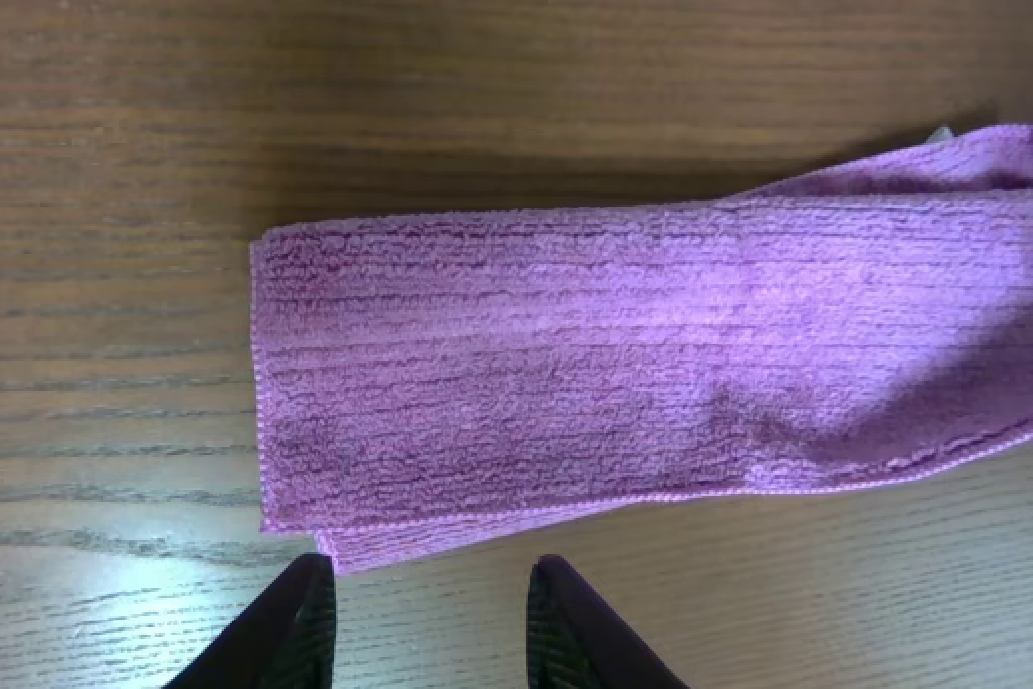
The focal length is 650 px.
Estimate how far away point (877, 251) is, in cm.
21.2
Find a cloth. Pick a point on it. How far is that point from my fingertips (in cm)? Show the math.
Where the fingertips would meet: pixel (419, 586), depth ~ 9.5 cm
Cloth: pixel (533, 368), depth ~ 20.2 cm
Forward = object depth - fingertip depth = 20.2 - 9.5 = 10.7 cm
Right of the fingertips ~ 3.5 cm
Down from the fingertips ~ -3.0 cm
Distance = sqrt(forward**2 + right**2 + down**2) = sqrt(10.7**2 + 3.5**2 + (-3.0)**2) = 11.7 cm
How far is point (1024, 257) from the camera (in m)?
0.23
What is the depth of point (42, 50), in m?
0.18
